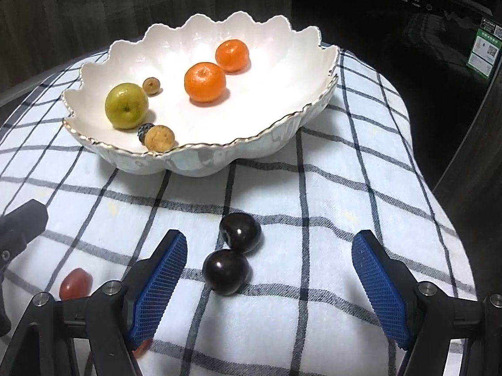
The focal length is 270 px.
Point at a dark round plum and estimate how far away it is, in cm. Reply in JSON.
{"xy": [239, 229], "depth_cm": 16.7}
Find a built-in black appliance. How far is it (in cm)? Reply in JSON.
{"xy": [428, 12], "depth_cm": 34.5}
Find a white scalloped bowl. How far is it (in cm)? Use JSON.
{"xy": [288, 84], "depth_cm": 29.9}
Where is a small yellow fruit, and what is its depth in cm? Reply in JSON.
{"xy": [158, 138], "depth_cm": 22.2}
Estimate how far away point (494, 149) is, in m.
0.315
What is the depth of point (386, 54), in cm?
47.8
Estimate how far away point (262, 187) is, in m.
0.216
